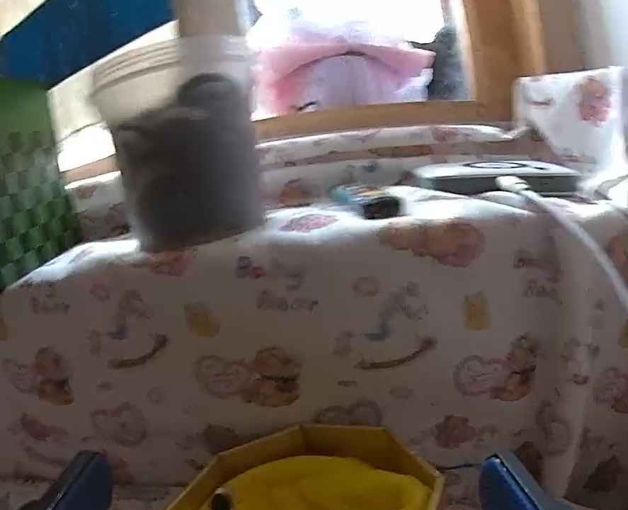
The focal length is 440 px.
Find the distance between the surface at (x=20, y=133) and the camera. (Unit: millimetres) 230 mm
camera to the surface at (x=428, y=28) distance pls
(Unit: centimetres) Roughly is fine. 36 cm
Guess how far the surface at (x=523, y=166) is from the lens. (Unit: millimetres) 237 mm
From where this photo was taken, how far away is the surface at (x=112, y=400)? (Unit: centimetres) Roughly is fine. 21 cm
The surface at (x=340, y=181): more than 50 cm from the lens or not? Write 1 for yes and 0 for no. 0
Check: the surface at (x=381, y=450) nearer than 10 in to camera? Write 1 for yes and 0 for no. 1
